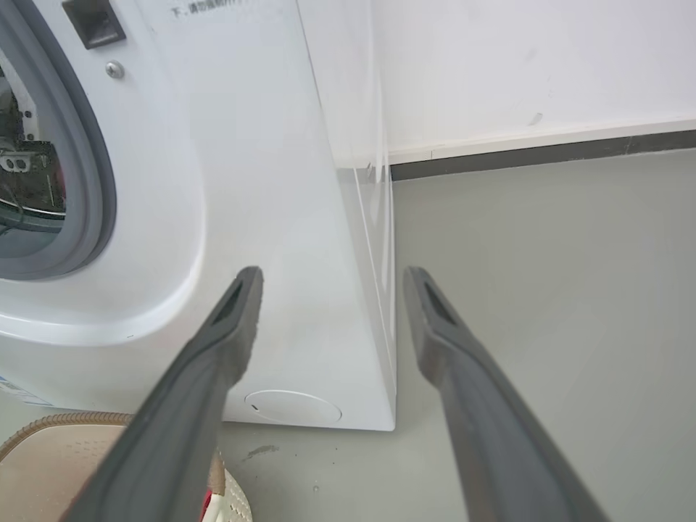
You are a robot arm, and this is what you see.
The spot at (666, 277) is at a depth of 56 centimetres.
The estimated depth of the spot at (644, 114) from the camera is 70 centimetres.
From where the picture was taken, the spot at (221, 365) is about 8 centimetres away.
